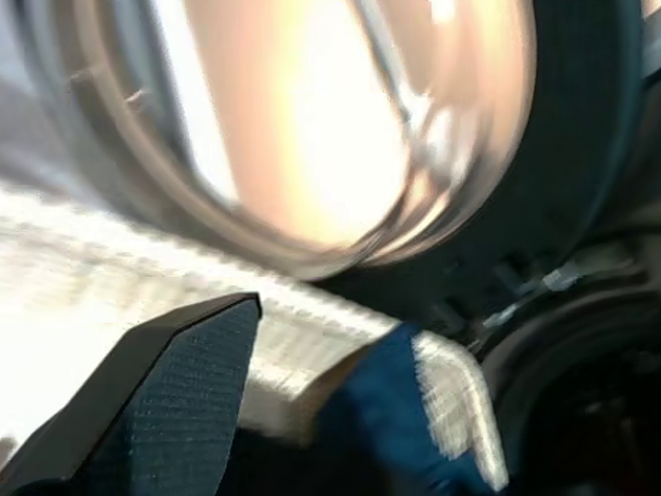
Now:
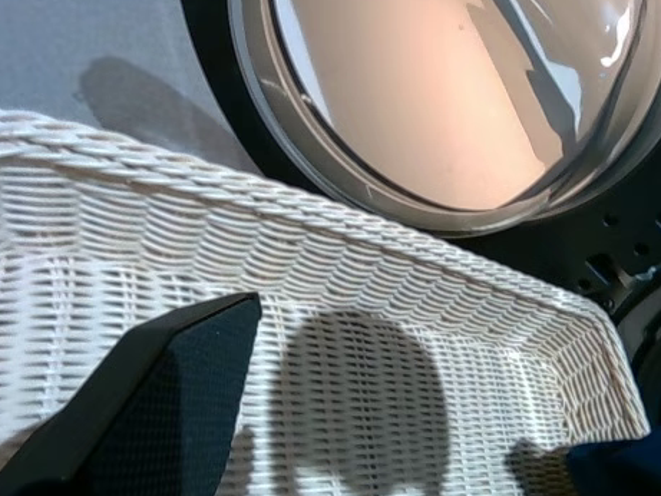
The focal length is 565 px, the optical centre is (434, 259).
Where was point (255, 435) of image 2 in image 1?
hidden
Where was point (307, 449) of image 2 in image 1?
hidden
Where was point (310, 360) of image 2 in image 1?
hidden
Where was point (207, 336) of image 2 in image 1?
on the gripper
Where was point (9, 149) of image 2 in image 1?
out of view
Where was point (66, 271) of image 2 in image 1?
out of view
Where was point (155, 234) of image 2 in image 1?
out of view
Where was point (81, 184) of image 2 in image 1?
out of view
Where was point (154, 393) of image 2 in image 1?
on the gripper
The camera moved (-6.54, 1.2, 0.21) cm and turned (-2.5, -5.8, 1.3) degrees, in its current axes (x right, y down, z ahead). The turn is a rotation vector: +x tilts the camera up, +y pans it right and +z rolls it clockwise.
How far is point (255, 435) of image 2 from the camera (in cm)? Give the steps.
Match in image 1: hidden, so can't triangulate
Depth by eye ≈ 27.8 cm
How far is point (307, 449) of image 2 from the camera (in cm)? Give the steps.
Match in image 1: hidden, so can't triangulate
Depth by eye ≈ 29.3 cm
